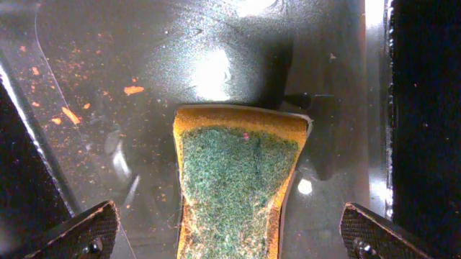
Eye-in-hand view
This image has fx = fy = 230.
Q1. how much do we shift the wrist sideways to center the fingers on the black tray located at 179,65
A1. Compared with the fingertips, the black tray located at 179,65 sits off to the side by 2.2 cm left.

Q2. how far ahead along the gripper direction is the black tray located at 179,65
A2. In the pointing direction, the distance still to close between the jaws and the black tray located at 179,65 is 3.5 cm.

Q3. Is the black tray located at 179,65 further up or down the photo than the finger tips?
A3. In the photo, the black tray located at 179,65 appears further up.

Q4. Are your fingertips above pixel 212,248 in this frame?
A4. Yes.

